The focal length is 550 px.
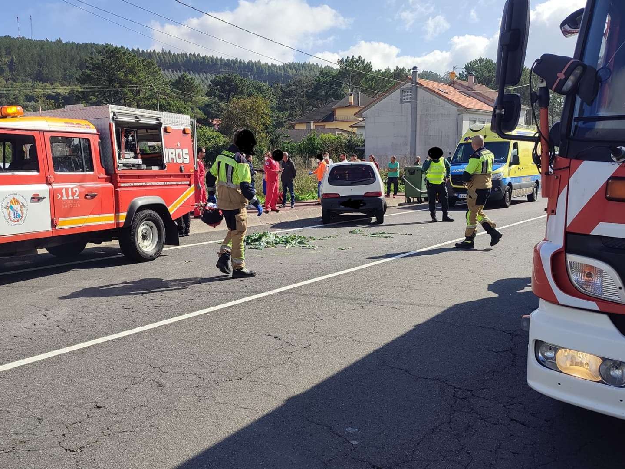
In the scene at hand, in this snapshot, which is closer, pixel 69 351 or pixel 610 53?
pixel 610 53

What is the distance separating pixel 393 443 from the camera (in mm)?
3319

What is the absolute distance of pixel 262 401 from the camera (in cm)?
386

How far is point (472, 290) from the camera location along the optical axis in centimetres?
708

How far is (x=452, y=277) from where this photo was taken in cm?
786

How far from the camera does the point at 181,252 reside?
10.0m

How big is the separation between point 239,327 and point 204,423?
2000 mm

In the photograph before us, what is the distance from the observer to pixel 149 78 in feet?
225

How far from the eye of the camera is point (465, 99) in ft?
159

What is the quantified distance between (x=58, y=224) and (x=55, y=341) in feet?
10.1

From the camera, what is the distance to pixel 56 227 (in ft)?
25.0

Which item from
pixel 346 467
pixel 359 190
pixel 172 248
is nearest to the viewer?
pixel 346 467

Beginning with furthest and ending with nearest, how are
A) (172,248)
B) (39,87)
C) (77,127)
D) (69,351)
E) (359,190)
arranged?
(39,87), (359,190), (172,248), (77,127), (69,351)

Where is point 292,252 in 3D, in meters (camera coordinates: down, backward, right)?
(0.33, -9.88, -0.37)

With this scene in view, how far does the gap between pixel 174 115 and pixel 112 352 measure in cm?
595

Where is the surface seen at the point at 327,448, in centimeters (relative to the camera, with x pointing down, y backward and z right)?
(126, -326, 9)

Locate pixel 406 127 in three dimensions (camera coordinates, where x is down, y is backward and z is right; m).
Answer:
(-9.42, -48.97, 8.27)

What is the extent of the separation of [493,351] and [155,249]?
20.0 ft

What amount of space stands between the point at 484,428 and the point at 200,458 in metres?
1.77

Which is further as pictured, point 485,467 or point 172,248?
point 172,248

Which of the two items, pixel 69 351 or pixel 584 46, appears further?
pixel 69 351

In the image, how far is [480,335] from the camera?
5310mm

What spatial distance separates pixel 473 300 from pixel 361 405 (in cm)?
320
